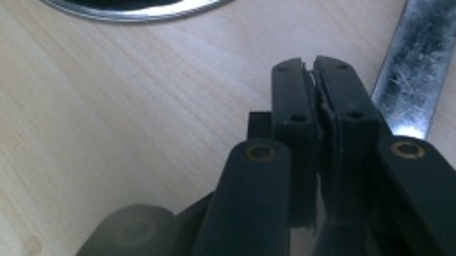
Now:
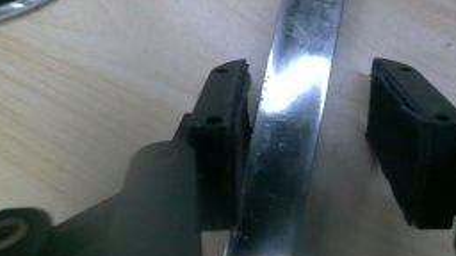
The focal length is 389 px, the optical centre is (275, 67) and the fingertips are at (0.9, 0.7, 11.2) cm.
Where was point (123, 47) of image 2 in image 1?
[253, 68]
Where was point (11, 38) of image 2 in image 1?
[157, 38]
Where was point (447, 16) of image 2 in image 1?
out of view
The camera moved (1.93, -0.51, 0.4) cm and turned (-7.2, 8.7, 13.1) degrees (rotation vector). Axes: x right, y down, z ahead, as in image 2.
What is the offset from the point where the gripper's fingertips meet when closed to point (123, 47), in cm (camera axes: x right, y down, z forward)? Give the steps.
Match in image 1: (253, 68)
Lens distortion: small
Without the rotation = (253, 68) rotated by (7.2, -8.7, -13.1) degrees = (188, 31)
Disparity in x = 188 - 123 = 65 px
Pixels from centre = 188 - 275 = -87 px
Depth = (focal length * move right - pixels from centre * move ahead) / disparity = (389 * 1.93 - (-87) * 0.4) / 65 = (750.77 - (-34.8)) / 65 = 785.57 / 65 = 12.1 cm
Right of the camera = (x - centre x) * depth / focal length = (123 - 275) * 12.1 / 389 = -4.7 cm
Down from the camera = (y - centre y) * depth / focal length = (47 - 67) * 12.1 / 389 = -0.6 cm
Offset = (right, down, depth) - fingertips = (-4.7, -0.6, 12.1) - (0.9, 0.7, 11.2) = (-5.6, -1.3, 0.9) cm
Between the fingers? no
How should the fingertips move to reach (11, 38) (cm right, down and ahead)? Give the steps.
Match in image 1: (157, 38)
Lens distortion: small
Without the rotation = (157, 38) rotated by (7.2, -8.7, -13.1) degrees = (77, 22)
Disparity in x = 77 - 11 = 66 px
Pixels from centre = 77 - 275 = -198 px
Depth = (focal length * move right - pixels from centre * move ahead) / disparity = (389 * 1.93 - (-198) * 0.4) / 66 = (750.77 - (-79.2)) / 66 = 829.97 / 66 = 12.6 cm
Right of the camera = (x - centre x) * depth / focal length = (11 - 275) * 12.6 / 389 = -8.6 cm
Down from the camera = (y - centre y) * depth / focal length = (38 - 67) * 12.6 / 389 = -0.9 cm
Offset = (right, down, depth) - fingertips = (-8.6, -0.9, 12.6) - (0.9, 0.7, 11.2) = (-9.5, -1.6, 1.4) cm
Between the fingers? no
